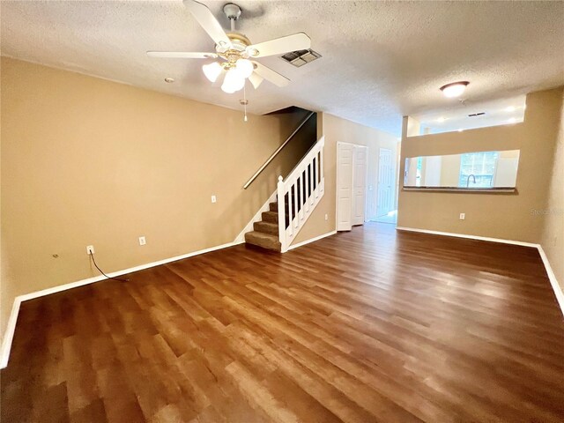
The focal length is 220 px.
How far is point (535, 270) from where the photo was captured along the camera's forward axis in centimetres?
281

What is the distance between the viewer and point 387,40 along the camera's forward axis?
2.01 m

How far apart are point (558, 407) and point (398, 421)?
894mm

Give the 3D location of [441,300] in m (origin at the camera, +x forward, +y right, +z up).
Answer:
(2.24, 1.61, -0.89)

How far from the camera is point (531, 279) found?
102 inches

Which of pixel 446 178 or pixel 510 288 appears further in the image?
pixel 446 178

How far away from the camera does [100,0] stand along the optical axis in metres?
1.51

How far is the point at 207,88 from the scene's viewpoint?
3.07 m

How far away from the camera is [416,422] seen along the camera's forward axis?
3.76 feet

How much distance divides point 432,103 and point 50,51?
16.9ft

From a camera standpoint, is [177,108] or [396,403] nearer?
[396,403]

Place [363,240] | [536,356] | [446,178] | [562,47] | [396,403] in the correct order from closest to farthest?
1. [396,403]
2. [536,356]
3. [562,47]
4. [363,240]
5. [446,178]

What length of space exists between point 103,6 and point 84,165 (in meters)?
1.81

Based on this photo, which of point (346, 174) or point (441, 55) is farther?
point (346, 174)

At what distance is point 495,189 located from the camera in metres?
4.02

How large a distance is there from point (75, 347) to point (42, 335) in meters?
0.44

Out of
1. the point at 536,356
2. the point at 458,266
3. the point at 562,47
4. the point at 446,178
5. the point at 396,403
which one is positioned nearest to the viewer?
the point at 396,403

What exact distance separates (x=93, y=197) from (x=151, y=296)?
4.79ft

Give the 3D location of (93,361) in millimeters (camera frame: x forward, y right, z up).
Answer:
(1604, -1354, -1081)

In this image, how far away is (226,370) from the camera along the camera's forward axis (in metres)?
1.50

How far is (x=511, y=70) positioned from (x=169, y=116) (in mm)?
4445

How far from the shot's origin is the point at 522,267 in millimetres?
2926

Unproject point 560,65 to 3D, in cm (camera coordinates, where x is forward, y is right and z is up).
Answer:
(254, 318, 166)
